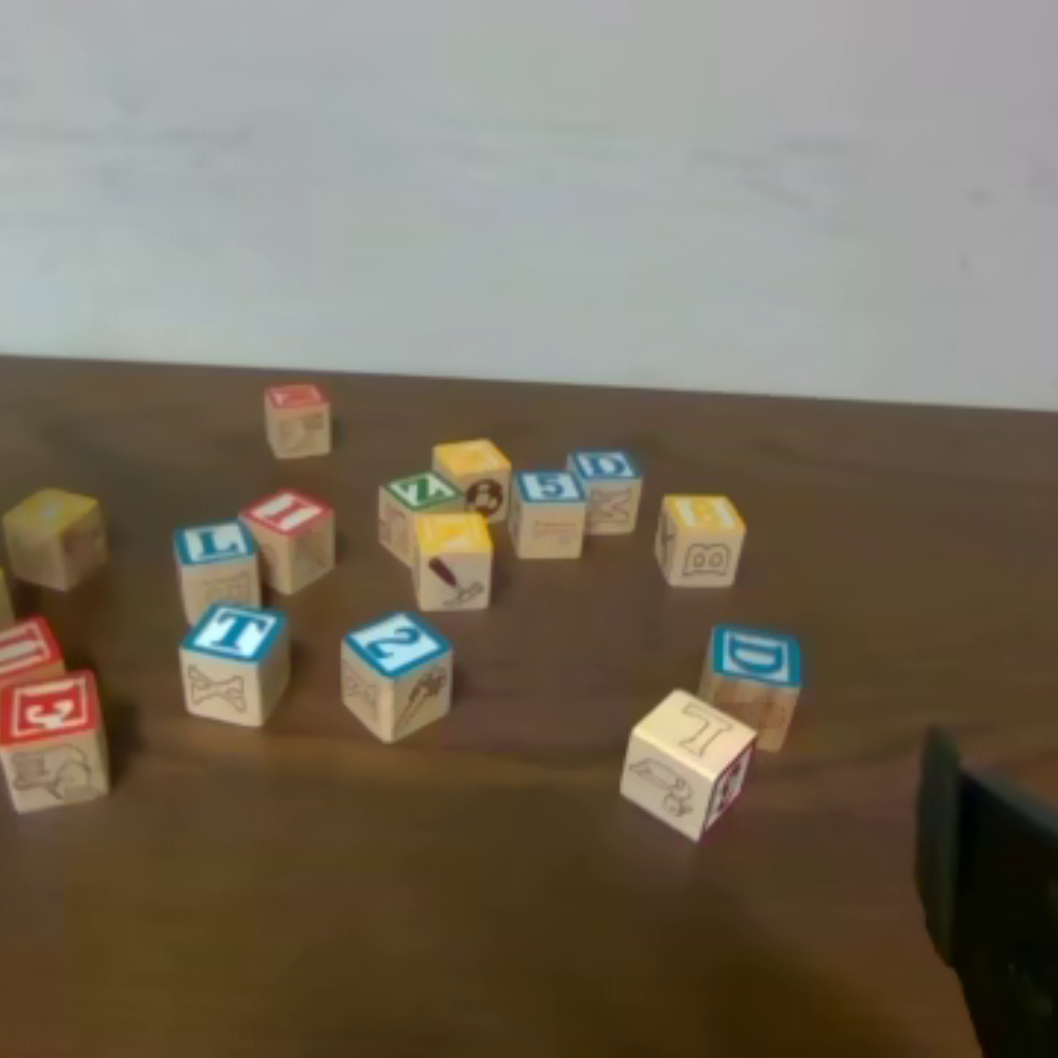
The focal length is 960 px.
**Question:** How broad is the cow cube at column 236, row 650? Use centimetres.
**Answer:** approx. 3.8 centimetres

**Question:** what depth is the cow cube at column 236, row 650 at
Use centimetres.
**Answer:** approx. 33.0 centimetres

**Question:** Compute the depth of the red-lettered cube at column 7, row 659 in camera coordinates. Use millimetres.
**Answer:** approx. 323 millimetres

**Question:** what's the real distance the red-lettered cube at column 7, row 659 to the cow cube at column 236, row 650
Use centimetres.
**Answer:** approx. 7.7 centimetres

